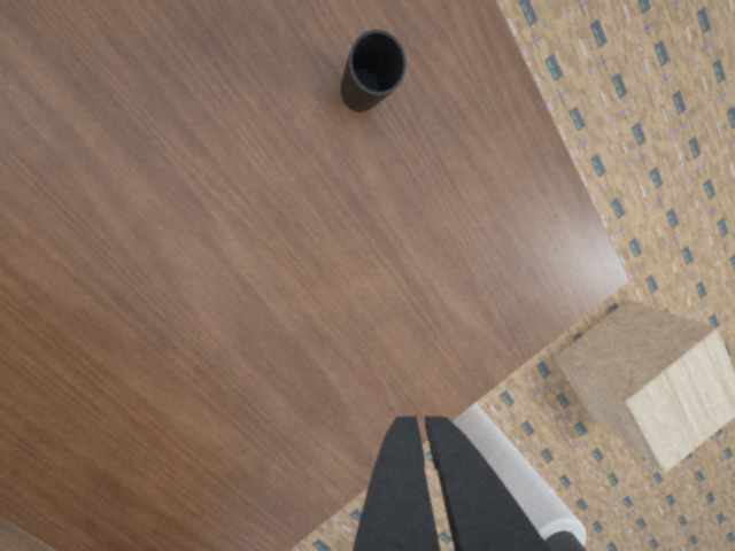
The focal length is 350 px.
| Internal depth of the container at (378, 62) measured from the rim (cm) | 6.5 centimeters |
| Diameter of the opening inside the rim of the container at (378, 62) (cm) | 3.7 centimeters |
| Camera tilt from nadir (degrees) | 17 degrees |
